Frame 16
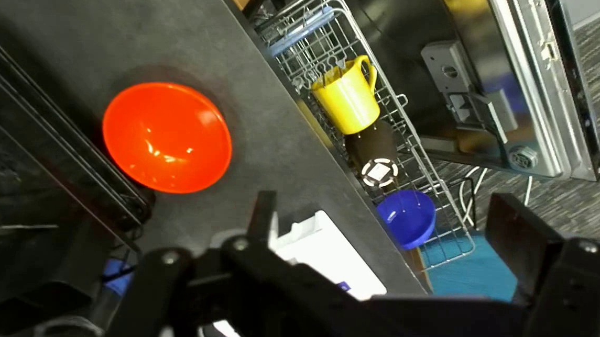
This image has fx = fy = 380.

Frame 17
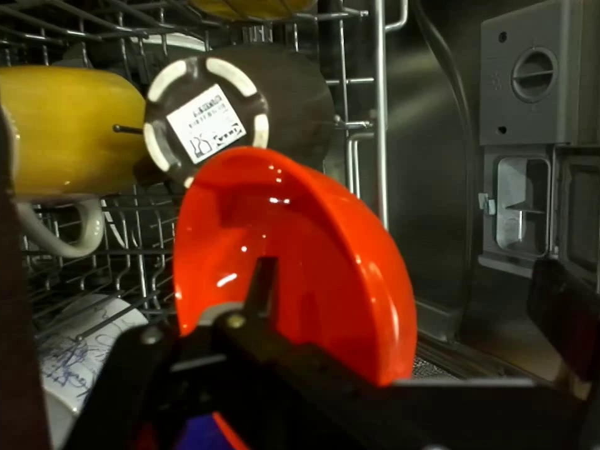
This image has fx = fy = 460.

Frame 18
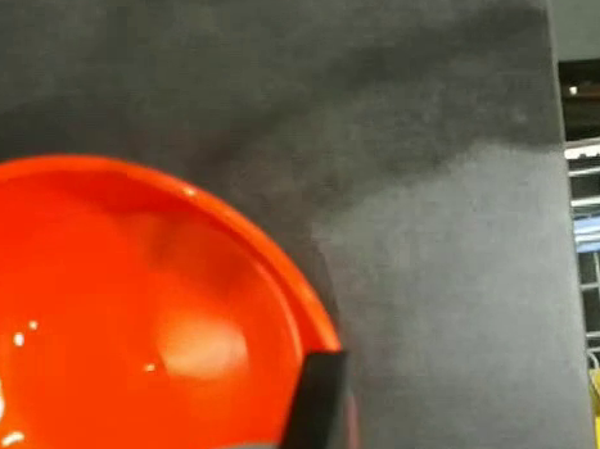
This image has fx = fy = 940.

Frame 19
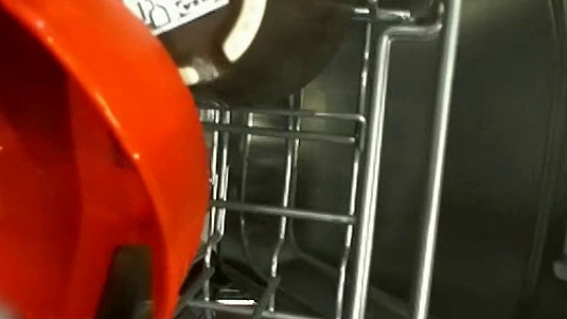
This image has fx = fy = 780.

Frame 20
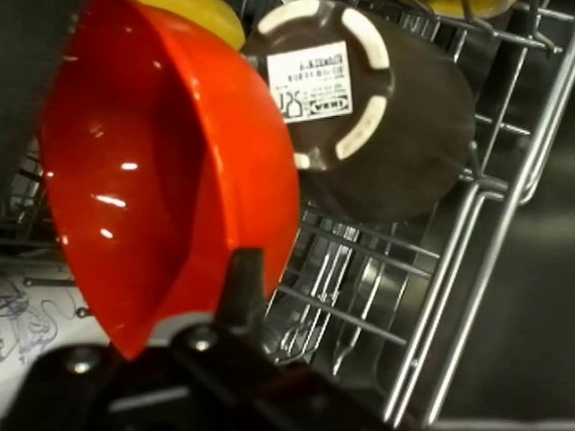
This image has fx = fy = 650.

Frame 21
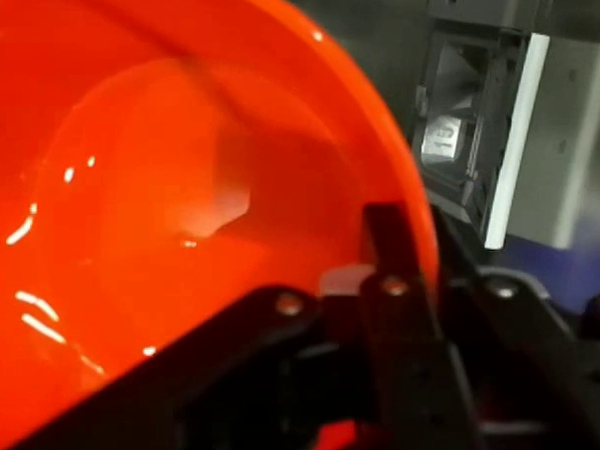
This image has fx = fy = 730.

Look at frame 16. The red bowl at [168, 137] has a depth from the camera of 47 cm.
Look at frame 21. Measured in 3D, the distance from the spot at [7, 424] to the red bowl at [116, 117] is 9 cm.
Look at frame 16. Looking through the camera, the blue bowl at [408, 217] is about 79 cm away.
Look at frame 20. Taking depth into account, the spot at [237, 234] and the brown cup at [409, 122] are 9 cm apart.
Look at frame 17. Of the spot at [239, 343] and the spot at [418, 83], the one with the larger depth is the spot at [418, 83].
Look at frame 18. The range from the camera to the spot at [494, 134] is 27 cm.
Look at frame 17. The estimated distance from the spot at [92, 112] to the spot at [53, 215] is 12 cm.
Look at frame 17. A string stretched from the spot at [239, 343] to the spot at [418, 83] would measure 43 cm.
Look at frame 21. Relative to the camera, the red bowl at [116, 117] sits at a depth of 20 cm.
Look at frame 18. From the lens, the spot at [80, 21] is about 28 cm away.
